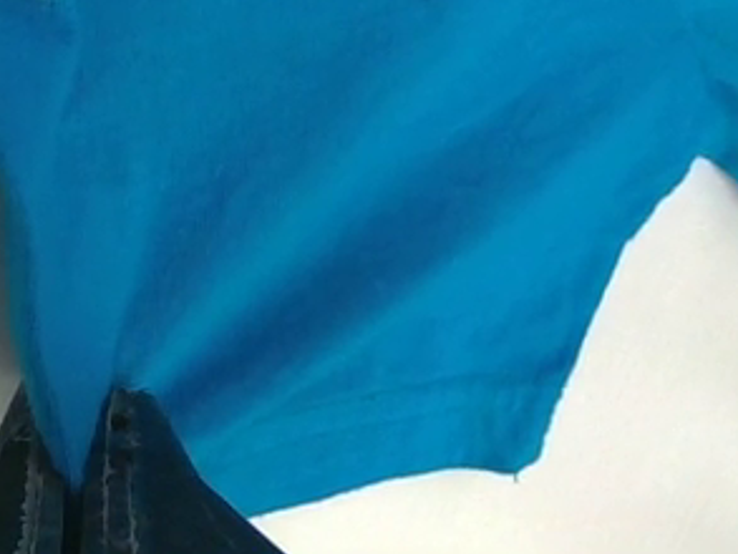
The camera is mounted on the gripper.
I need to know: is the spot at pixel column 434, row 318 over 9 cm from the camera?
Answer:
Yep.
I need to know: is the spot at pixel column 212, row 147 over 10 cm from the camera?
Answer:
Yep.
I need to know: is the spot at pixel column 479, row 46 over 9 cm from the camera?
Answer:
Yep.
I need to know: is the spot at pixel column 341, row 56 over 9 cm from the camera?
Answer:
Yep.
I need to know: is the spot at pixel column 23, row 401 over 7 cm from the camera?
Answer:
Yep.
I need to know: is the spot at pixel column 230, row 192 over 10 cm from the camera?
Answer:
Yep.
